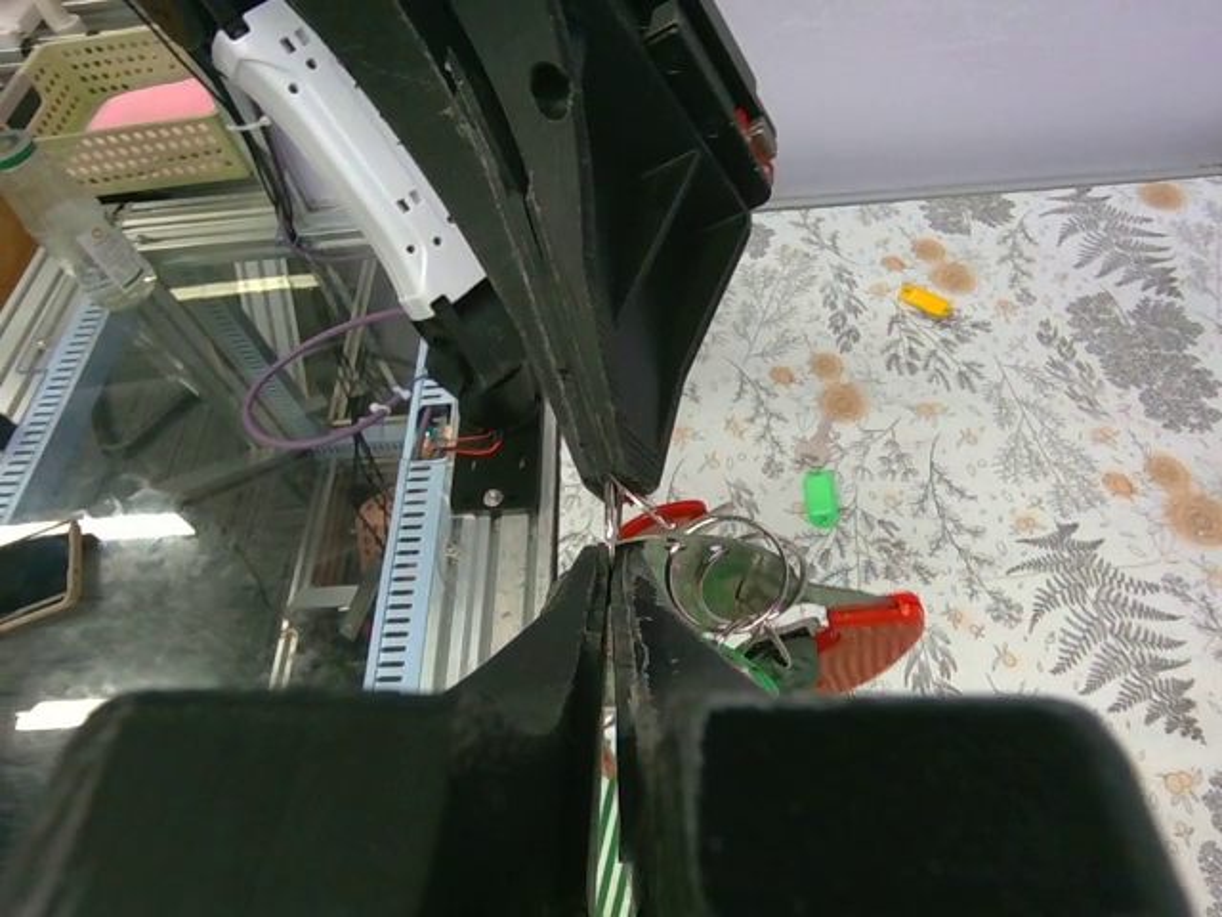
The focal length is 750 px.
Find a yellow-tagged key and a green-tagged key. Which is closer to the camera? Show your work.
Yellow-tagged key: pixel (919, 297), depth ≈ 66.5 cm
Green-tagged key: pixel (821, 482), depth ≈ 57.1 cm
Compare the depths: 57.1 < 66.5
Closer to the camera: green-tagged key
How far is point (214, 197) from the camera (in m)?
0.849
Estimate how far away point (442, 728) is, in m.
0.033
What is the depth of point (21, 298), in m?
0.780
